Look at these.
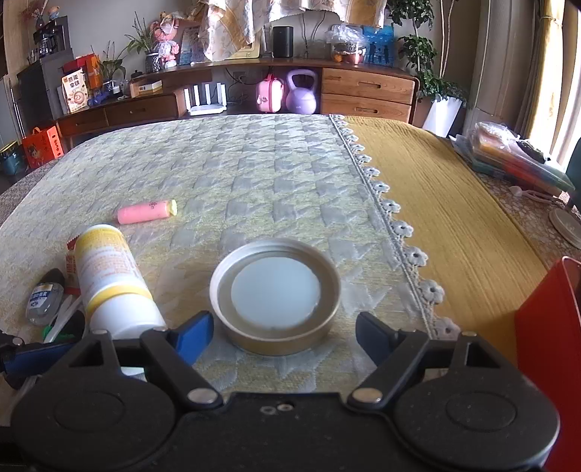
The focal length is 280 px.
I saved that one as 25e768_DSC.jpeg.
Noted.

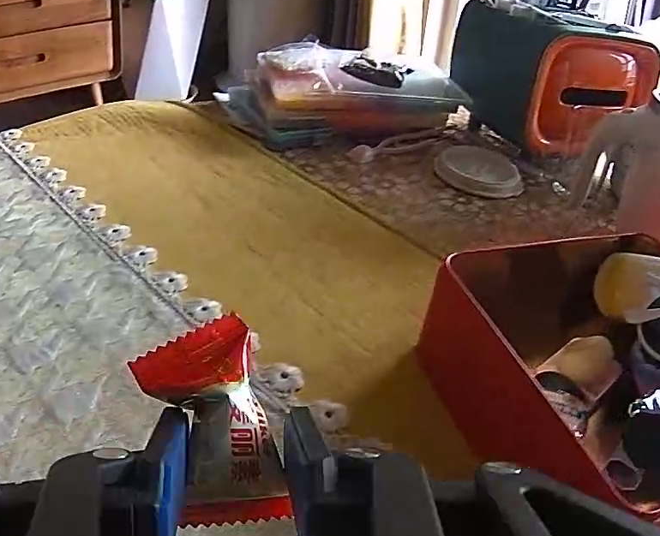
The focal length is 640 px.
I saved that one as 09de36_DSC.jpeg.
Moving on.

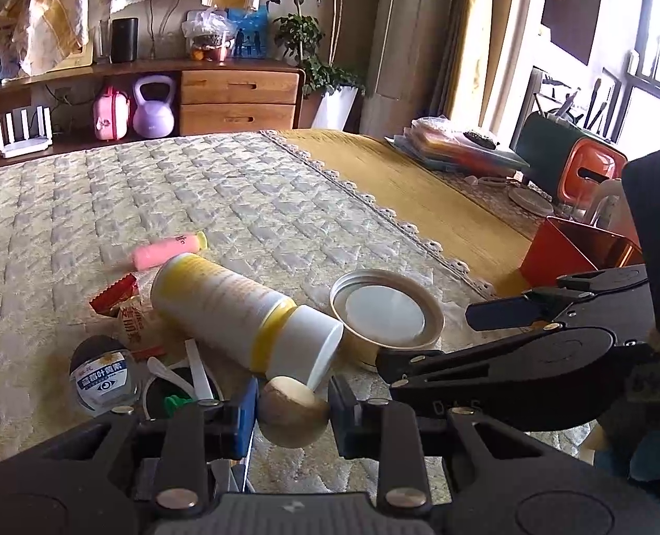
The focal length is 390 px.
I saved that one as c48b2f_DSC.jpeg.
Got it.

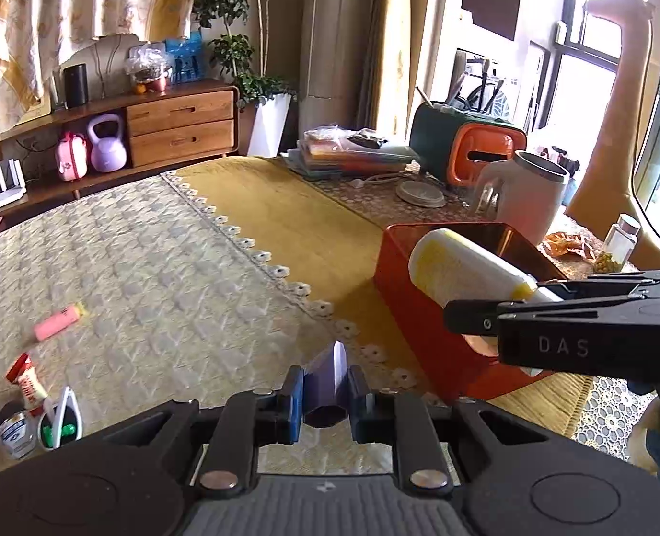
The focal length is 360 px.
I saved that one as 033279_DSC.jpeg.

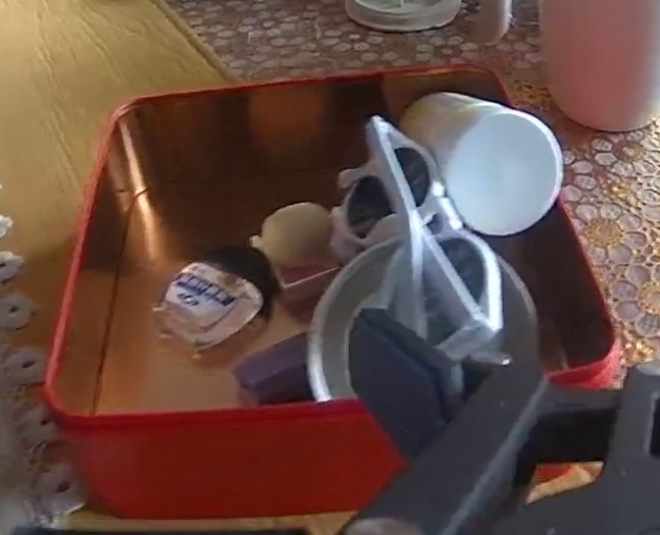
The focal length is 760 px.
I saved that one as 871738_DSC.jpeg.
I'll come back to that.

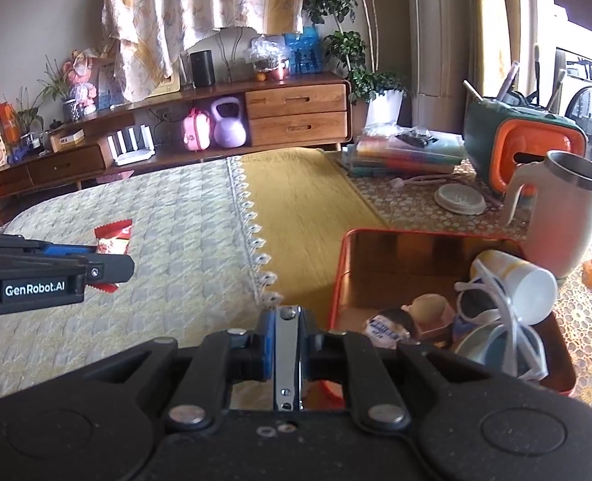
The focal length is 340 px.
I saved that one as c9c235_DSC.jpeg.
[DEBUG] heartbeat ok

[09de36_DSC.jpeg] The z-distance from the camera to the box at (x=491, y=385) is 300 mm.
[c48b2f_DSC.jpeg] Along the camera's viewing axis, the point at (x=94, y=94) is 1413 mm out.
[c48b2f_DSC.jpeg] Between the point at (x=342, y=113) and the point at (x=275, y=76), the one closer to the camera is the point at (x=275, y=76).
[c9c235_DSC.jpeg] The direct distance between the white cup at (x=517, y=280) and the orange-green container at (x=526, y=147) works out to 317 mm.
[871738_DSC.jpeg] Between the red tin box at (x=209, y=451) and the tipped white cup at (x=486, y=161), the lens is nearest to the red tin box.
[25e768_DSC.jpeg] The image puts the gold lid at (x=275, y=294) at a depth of 160 mm.
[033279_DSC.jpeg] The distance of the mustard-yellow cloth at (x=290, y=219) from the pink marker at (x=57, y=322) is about 320 mm.
